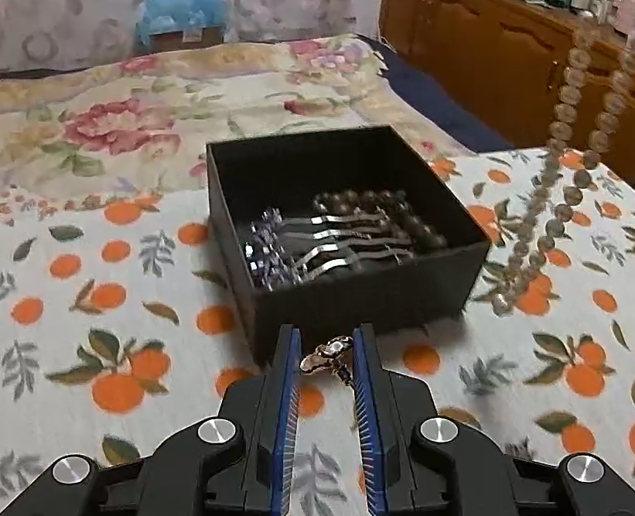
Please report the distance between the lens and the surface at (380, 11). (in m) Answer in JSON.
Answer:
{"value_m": 2.143}
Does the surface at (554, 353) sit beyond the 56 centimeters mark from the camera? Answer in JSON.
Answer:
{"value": false}
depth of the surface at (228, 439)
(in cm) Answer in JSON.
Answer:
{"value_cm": 7.8}
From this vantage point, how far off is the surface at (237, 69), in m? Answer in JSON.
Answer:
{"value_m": 1.238}
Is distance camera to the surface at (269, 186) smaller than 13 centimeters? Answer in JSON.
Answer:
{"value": false}
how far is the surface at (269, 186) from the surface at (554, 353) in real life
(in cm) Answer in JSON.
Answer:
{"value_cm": 21.1}
